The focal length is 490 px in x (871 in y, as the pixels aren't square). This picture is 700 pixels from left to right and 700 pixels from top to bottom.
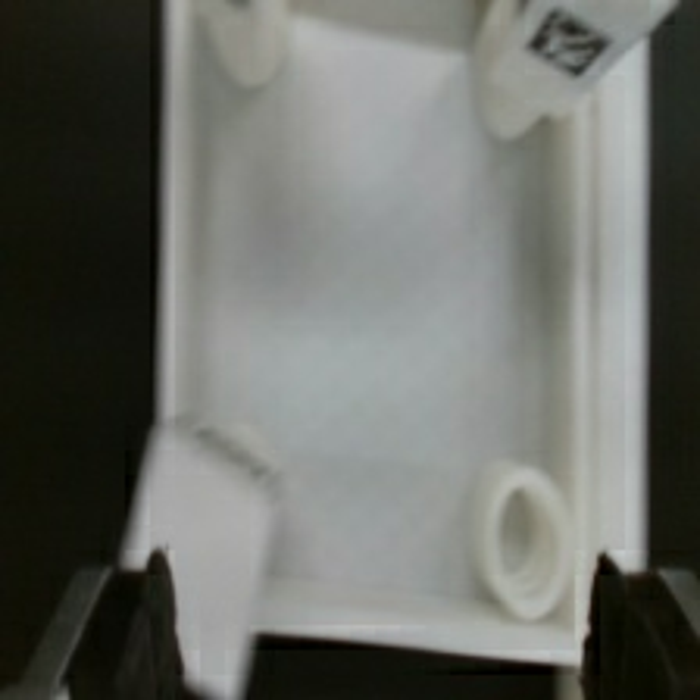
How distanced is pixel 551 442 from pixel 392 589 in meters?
0.079

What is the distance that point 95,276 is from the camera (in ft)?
0.671

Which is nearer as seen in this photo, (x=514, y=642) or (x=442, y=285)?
(x=514, y=642)

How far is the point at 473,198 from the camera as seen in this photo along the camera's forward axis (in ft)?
0.726

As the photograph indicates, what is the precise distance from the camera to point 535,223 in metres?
0.221

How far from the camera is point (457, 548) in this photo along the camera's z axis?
216 mm

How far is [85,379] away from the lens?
0.203 m

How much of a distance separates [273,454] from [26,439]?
0.099 m

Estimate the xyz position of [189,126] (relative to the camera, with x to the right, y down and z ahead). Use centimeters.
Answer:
(-7.0, -5.2, 20.9)

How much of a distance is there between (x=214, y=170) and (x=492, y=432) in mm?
137

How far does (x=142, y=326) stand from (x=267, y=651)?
9.3 cm

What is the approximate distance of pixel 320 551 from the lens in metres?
0.210

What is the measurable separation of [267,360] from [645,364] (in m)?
0.172

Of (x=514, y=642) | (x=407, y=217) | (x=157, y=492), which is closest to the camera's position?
(x=157, y=492)

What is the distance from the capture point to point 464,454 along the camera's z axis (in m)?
0.218

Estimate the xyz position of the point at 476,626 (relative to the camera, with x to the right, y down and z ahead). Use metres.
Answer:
(0.049, 0.064, 0.199)

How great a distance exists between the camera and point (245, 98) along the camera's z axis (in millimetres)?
212

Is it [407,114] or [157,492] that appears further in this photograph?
[407,114]

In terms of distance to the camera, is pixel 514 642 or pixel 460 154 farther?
pixel 460 154

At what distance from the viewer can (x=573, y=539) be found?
215 mm

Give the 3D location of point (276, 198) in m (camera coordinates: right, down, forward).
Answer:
(-0.034, -0.035, 0.212)

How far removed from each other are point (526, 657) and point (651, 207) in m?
0.132

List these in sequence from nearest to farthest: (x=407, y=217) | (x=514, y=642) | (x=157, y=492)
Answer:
1. (x=157, y=492)
2. (x=514, y=642)
3. (x=407, y=217)
